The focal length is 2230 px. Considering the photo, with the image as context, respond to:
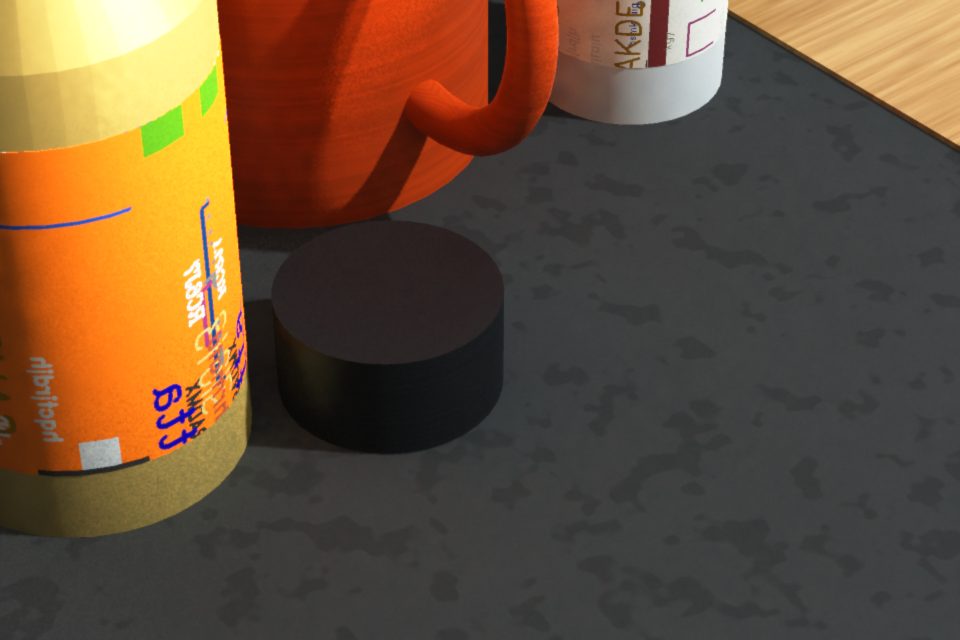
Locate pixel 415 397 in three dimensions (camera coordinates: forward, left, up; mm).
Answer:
(408, 12, -14)

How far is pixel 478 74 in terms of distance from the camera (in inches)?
18.94

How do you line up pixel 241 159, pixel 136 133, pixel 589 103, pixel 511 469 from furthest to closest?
pixel 589 103, pixel 241 159, pixel 511 469, pixel 136 133

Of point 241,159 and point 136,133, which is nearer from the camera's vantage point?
point 136,133

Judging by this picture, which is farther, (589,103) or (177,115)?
(589,103)

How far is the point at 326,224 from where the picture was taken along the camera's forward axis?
0.471 metres

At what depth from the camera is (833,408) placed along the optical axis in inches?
16.77

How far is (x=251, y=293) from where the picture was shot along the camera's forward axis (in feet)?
1.488

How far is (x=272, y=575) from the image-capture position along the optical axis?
39.1 cm

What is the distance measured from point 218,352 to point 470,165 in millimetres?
112

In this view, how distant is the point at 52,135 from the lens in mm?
345

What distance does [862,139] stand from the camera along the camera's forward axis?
0.496m

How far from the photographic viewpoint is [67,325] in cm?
36.8

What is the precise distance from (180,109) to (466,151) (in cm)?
10.6

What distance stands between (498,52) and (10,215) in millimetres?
194

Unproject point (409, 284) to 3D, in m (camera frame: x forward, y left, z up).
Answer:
(0.420, 0.013, 0.007)

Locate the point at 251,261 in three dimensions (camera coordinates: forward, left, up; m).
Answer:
(0.462, 0.047, 0.012)

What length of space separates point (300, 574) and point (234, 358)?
0.134 ft

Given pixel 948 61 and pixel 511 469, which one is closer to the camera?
pixel 511 469

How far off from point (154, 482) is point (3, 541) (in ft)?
0.096

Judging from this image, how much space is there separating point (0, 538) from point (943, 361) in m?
0.183

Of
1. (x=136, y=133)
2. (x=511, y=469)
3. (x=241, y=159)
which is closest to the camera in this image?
(x=136, y=133)

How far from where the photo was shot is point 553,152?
493mm
